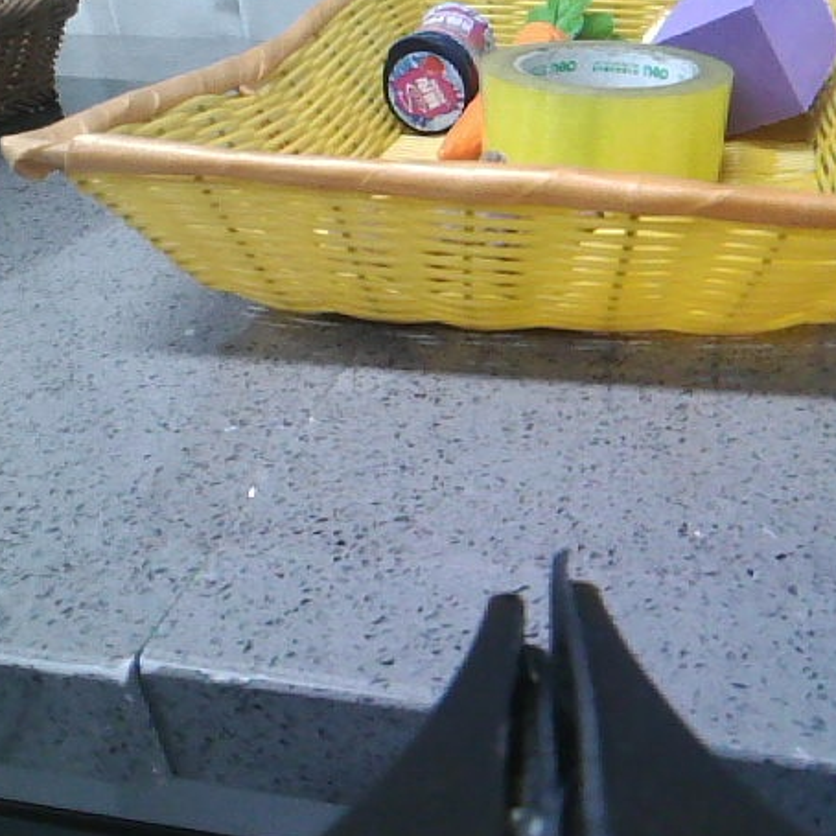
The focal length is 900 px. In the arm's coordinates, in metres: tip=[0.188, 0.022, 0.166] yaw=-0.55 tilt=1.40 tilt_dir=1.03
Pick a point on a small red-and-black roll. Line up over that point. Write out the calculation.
Small red-and-black roll: at (428, 80)
Going straight down, the gripper lands: below the image
Error right in the image ≈ -0.056 m
Error up in the image ≈ 0.402 m
Image right, in the arm's axes = (cos(yaw), sin(yaw)) = (cos(-0.55), sin(-0.55)) = (0.853, -0.523)
Image up, in the arm's axes = (-sin(yaw), cos(yaw)) = (0.523, 0.853)
Move = error right * image right + error up * image up = -0.056 * (0.853, -0.523) + 0.402 * (0.523, 0.853) = (0.162, 0.372) m
Target = tip + move = (0.188, 0.022) + (0.162, 0.372) = (0.350, 0.394) m
Distance to move = sqrt(0.162^2 + 0.372^2) = 0.406 m
Lined up before the move (within 0.02 m)? 0.406 >= 0.02, so no
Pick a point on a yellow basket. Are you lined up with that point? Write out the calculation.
Yellow basket: at (499, 240)
Going straight down, the gripper lands: below the image
Error right in the image ≈ -0.012 m
Error up in the image ≈ 0.169 m
Image right, in the arm's axes = (cos(yaw), sin(yaw)) = (cos(-0.55), sin(-0.55)) = (0.853, -0.523)
Image up, in the arm's axes = (-sin(yaw), cos(yaw)) = (0.523, 0.853)
Move = error right * image right + error up * image up = -0.012 * (0.853, -0.523) + 0.169 * (0.523, 0.853) = (0.078, 0.150) m
Target = tip + move = (0.188, 0.022) + (0.078, 0.150) = (0.266, 0.172) m
Distance to move = sqrt(0.078^2 + 0.150^2) = 0.169 m
Lined up (within 0.02 m)? 0.169 >= 0.02, so no
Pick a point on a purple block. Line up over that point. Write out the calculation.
Purple block: at (755, 46)
Going straight down, the gripper lands: below the image
Error right in the image ≈ 0.098 m
Error up in the image ≈ 0.356 m
Image right, in the arm's axes = (cos(yaw), sin(yaw)) = (cos(-0.55), sin(-0.55)) = (0.853, -0.523)
Image up, in the arm's axes = (-sin(yaw), cos(yaw)) = (0.523, 0.853)
Move = error right * image right + error up * image up = 0.098 * (0.853, -0.523) + 0.356 * (0.523, 0.853) = (0.270, 0.252) m
Target = tip + move = (0.188, 0.022) + (0.270, 0.252) = (0.458, 0.274) m
Distance to move = sqrt(0.270^2 + 0.252^2) = 0.369 m
Lined up before the move (within 0.02 m)? 0.369 >= 0.02, so no
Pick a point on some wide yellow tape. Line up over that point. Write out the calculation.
Wide yellow tape: at (608, 105)
Going straight down, the gripper lands: below the image
Error right in the image ≈ 0.027 m
Error up in the image ≈ 0.287 m
Image right, in the arm's axes = (cos(yaw), sin(yaw)) = (cos(-0.55), sin(-0.55)) = (0.853, -0.523)
Image up, in the arm's axes = (-sin(yaw), cos(yaw)) = (0.523, 0.853)
Move = error right * image right + error up * image up = 0.027 * (0.853, -0.523) + 0.287 * (0.523, 0.853) = (0.173, 0.231) m
Target = tip + move = (0.188, 0.022) + (0.173, 0.231) = (0.361, 0.253) m
Distance to move = sqrt(0.173^2 + 0.231^2) = 0.289 m
Lined up before the move (within 0.02 m)? 0.289 >= 0.02, so no
